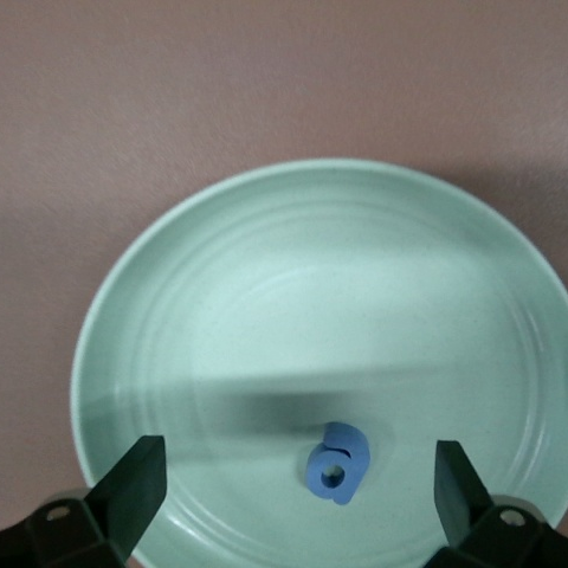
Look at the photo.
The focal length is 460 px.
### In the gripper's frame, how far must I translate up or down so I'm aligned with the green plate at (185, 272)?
The gripper should go 6.7cm up.

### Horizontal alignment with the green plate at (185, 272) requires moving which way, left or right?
My answer: left.

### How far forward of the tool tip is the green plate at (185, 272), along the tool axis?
Roughly 2.2cm.

